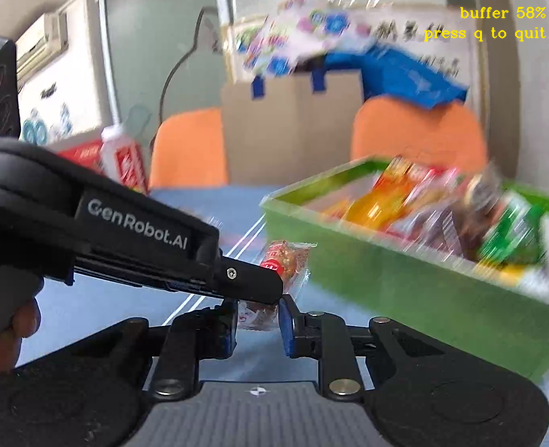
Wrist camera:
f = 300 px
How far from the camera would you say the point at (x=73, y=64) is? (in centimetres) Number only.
126
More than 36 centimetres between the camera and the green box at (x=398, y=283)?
No.
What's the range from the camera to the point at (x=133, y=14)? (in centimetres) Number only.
103
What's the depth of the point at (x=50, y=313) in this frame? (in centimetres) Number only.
24
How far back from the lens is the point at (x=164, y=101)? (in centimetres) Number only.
120
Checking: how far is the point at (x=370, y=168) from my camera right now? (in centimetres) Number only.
39
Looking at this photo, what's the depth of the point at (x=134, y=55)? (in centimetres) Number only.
113
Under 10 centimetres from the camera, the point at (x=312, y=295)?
No.
